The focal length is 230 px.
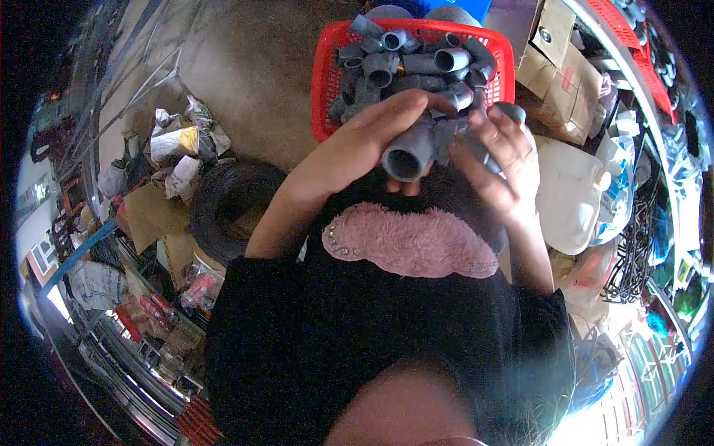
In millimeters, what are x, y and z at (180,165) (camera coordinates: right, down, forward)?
(-834, -257, 739)

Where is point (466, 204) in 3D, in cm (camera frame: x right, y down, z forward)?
(12.0, -2.3, 26.2)

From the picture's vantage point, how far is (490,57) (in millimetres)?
219

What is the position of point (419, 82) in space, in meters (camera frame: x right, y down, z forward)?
(0.069, -0.192, 0.264)

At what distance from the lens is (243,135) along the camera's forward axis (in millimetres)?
983

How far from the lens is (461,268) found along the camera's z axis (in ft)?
0.622

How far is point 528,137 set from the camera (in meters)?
0.144

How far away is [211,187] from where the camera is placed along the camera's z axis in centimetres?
87.9

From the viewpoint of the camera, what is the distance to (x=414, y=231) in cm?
20.0

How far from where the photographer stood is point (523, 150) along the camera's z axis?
0.457 feet

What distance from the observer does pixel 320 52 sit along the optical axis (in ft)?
0.863

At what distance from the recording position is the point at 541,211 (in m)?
0.544
